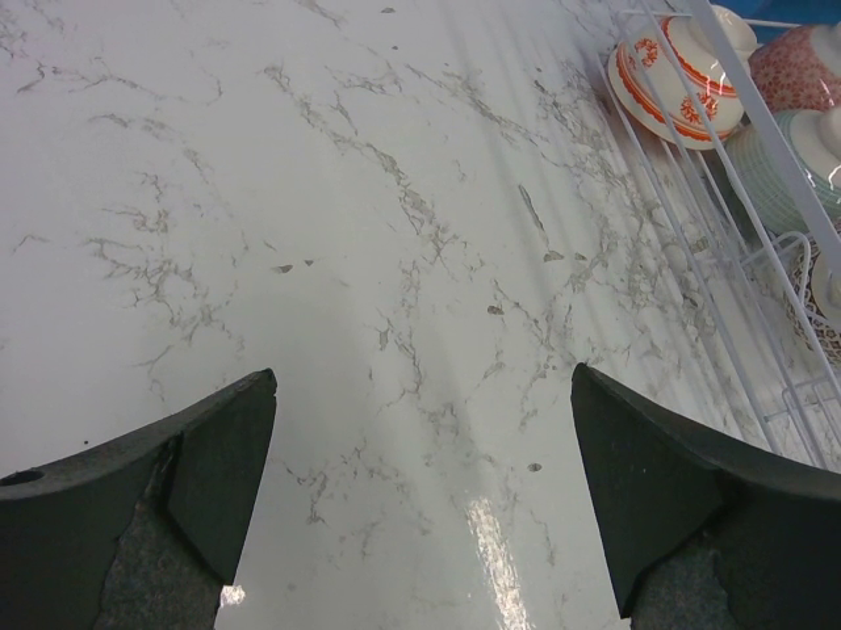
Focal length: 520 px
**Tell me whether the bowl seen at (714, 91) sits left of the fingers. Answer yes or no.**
no

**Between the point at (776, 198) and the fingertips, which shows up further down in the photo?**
the fingertips

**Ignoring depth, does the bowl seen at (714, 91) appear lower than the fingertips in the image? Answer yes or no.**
no

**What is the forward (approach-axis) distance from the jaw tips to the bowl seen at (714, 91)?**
27.1 cm

